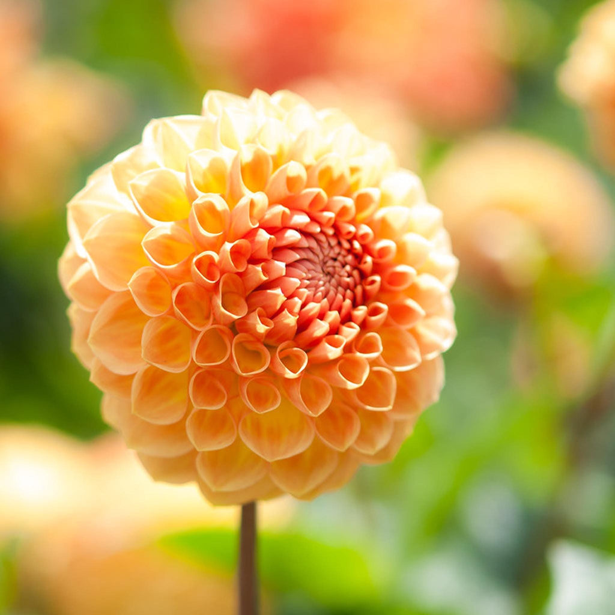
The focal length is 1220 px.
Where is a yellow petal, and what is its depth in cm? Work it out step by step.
Location: (145, 430)
Endpoints: (101, 408), (187, 452)
Span in pixels = √((187 − 101)² + (452 − 408)²) = 97 px
Physical span ≈ 2.3 cm
Depth = focal length × physical span / span in pixels = 1220 × 2.3 / 97 = 28.9 cm
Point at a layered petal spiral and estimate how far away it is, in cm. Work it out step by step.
Location: (259, 296)
Endpoints: (188, 118), (333, 487)
Span in pixels = √((333 − 188)² + (487 − 118)²) = 396 px
Physical span ≈ 9.4 cm
Depth = focal length × physical span / span in pixels = 1220 × 9.4 / 396 = 29.0 cm
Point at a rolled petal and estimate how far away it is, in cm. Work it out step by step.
Location: (119, 334)
Endpoints: (118, 292), (119, 373)
Span in pixels = √((119 − 118)² + (373 − 292)²) = 81 px
Physical span ≈ 1.9 cm
Depth = focal length × physical span / span in pixels = 1220 × 1.9 / 81 = 28.6 cm
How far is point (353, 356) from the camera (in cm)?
28.6
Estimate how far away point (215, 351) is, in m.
0.28
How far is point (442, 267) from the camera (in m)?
0.31
